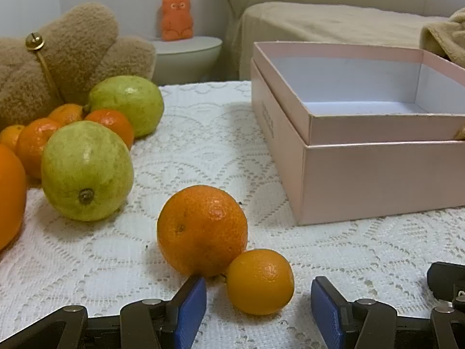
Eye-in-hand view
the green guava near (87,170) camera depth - 18.1 cm
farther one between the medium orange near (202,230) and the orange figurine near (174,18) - the orange figurine
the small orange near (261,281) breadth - 2.9 cm
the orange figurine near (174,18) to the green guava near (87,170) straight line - 144.2 cm
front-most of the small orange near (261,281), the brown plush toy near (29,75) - the small orange
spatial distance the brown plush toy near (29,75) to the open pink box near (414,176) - 31.7 cm
